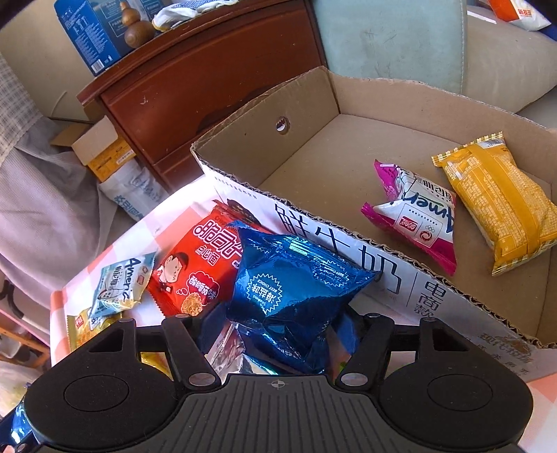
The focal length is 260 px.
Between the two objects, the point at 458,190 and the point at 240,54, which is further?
the point at 240,54

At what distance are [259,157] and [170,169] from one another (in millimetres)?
342

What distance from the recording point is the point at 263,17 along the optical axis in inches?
13.78

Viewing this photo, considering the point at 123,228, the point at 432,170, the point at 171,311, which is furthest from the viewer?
the point at 123,228

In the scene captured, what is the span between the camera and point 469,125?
0.184m

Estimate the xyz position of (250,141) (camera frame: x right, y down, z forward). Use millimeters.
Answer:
(-26, -90, 224)

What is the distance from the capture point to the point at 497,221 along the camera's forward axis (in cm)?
12.2

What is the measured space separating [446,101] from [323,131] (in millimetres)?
144

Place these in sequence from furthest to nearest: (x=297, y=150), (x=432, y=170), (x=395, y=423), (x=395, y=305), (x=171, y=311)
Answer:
(x=297, y=150), (x=432, y=170), (x=171, y=311), (x=395, y=305), (x=395, y=423)

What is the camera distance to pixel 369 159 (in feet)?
0.768

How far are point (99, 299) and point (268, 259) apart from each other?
0.198 meters

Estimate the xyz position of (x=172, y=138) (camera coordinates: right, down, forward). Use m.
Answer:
(-0.211, -0.202, 0.457)

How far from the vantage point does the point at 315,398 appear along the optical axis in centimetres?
5.0

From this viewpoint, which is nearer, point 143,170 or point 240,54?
point 240,54

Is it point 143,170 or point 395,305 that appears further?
point 143,170

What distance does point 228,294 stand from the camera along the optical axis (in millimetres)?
175

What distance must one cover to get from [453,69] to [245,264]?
0.389 metres

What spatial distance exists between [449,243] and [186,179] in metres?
0.521

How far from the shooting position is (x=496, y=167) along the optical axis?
0.437 ft

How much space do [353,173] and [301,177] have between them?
50 millimetres

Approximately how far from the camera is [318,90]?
0.259m

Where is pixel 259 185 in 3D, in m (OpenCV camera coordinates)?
(-0.019, -0.055, 0.251)

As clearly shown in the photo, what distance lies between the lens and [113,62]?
1.311 feet
